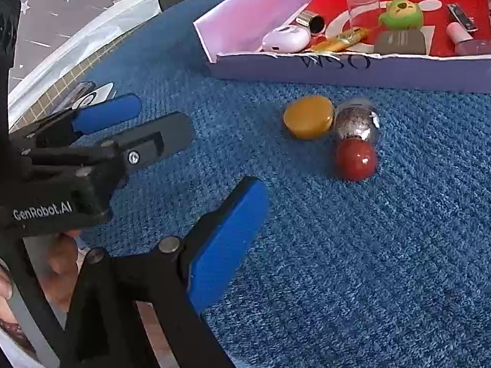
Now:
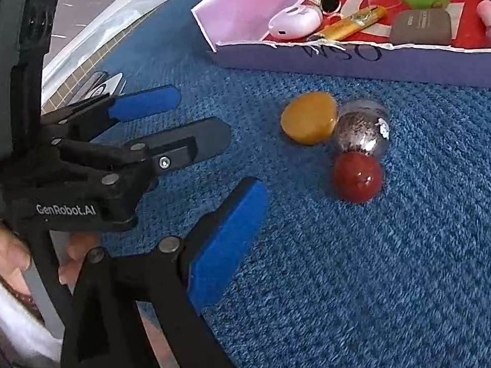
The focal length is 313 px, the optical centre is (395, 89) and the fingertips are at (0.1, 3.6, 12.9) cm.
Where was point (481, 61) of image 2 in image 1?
[452, 67]
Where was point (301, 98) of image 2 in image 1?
[300, 101]
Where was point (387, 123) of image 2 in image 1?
[378, 117]
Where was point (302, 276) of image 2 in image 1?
[311, 244]
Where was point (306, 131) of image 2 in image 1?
[306, 127]
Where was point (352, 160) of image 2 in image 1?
[351, 145]
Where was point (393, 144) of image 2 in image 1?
[382, 136]
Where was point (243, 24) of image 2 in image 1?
[236, 41]
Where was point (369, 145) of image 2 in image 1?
[364, 134]
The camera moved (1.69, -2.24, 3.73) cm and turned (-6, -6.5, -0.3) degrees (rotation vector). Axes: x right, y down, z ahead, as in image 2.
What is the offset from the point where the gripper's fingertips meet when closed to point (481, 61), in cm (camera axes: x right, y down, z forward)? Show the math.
In image 1: (452, 67)
Lens distortion: small
Corrected for the turn = (452, 67) rotated by (6, 6.5, 0.3) degrees = (491, 33)
Parallax in y = 33 − 61 = -28 px
Pixels from centre = 33 − 89 = -56 px
Depth = (focal length × move down − pixels from centre × move ahead) ÷ parallax = (313 × (-2.24) − (-56) × 3.73) ÷ (-28) = (-701.12 − (-208.88)) ÷ (-28) = -492.24 ÷ (-28) = 17.6 cm
Right of the camera ≈ 5.0 cm
Down from the camera ≈ -1.7 cm
From the fingertips = (right, down, depth) − fingertips = (5.0, -1.7, 17.6) − (0.1, 3.6, 12.9) = (4.9, -5.3, 4.7) cm
Between the fingers? no
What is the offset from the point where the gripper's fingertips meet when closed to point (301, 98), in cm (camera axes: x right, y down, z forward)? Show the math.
In image 1: (300, 101)
Lens distortion: small
Corrected for the turn = (300, 101) rotated by (6, 6.5, 0.3) degrees = (338, 68)
Parallax in x = 338 − 301 = 37 px
Pixels from centre = 338 − 395 = -57 px
Depth = (focal length × move right − pixels from centre × move ahead) ÷ parallax = (313 × 1.69 − (-57) × 3.73) ÷ 37 = (528.97 − (-212.61)) ÷ 37 = 741.58 ÷ 37 = 20.0 cm
Right of the camera ≈ -6.2 cm
Down from the camera ≈ 0.6 cm
From the fingertips = (right, down, depth) − fingertips = (-6.2, 0.6, 20.0) − (0.1, 3.6, 12.9) = (-6.3, -3.0, 7.1) cm
Between the fingers? no
